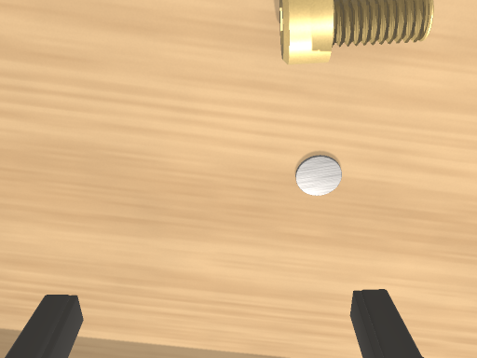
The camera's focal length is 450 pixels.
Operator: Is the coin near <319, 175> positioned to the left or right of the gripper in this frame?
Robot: right
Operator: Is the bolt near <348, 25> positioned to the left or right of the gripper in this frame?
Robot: right
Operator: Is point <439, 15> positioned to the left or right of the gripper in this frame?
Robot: right
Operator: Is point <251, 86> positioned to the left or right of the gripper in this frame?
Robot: right
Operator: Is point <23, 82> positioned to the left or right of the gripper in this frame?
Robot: left
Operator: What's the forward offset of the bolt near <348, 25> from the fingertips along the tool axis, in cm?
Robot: approximately 5.9cm
